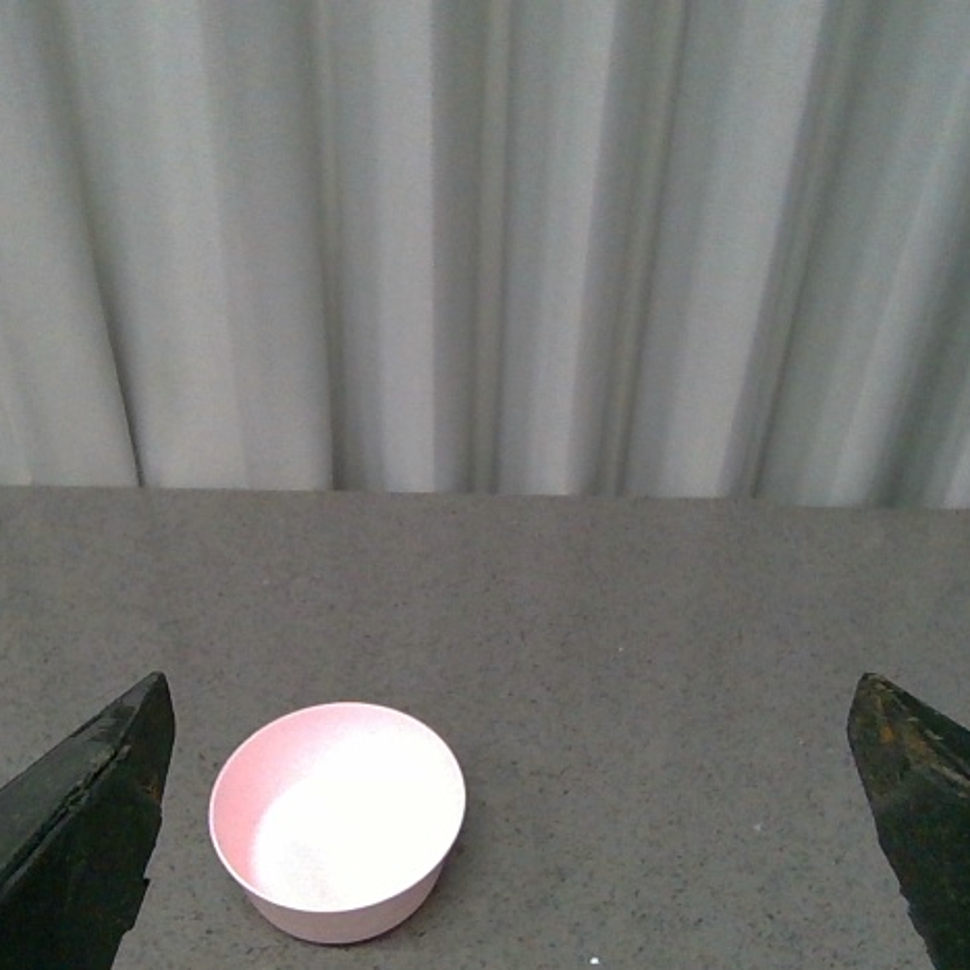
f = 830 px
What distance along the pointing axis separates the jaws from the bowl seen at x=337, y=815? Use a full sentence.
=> The approach-axis offset between the TCP and the bowl seen at x=337, y=815 is 0.222 meters.
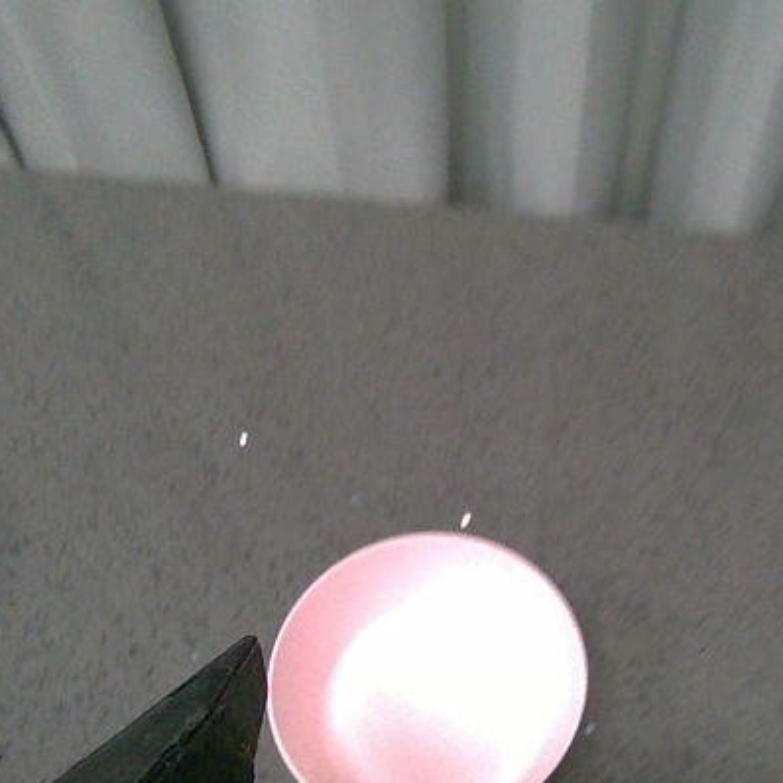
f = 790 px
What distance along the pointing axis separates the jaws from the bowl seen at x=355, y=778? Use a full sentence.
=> The approach-axis offset between the TCP and the bowl seen at x=355, y=778 is 0.133 meters.
